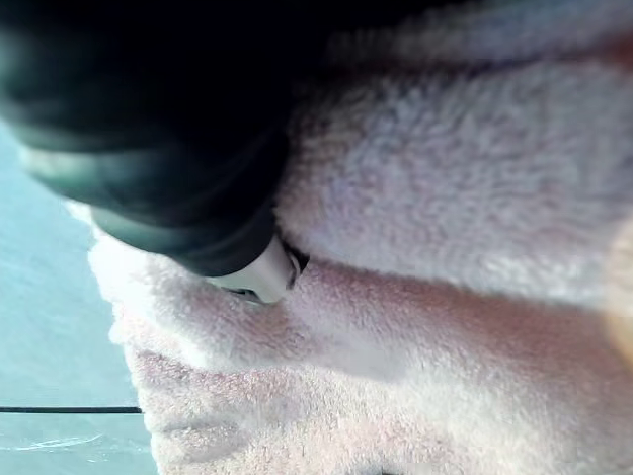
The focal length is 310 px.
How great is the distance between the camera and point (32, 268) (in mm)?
228

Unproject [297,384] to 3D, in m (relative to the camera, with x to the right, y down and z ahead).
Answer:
(-0.009, 0.068, 0.139)

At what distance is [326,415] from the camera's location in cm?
14.4

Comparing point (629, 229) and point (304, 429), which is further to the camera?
point (304, 429)

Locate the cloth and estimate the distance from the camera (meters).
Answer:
[450,196], 0.079 meters

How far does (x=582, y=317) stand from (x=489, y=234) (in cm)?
6.6

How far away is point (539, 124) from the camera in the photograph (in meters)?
0.070

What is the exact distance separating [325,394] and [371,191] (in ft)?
0.338

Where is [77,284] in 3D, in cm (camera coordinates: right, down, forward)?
(-18.1, 3.5, 22.6)

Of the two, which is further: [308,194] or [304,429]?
[304,429]

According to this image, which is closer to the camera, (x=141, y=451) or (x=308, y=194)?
(x=308, y=194)

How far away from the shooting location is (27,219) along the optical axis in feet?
0.720

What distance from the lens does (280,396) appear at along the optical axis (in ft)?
0.466

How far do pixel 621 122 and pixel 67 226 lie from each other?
28.8 centimetres

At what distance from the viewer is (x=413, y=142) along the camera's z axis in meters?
0.076

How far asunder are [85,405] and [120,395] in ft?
0.127

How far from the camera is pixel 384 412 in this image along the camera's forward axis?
13.8 cm

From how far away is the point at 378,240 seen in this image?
9.2 centimetres
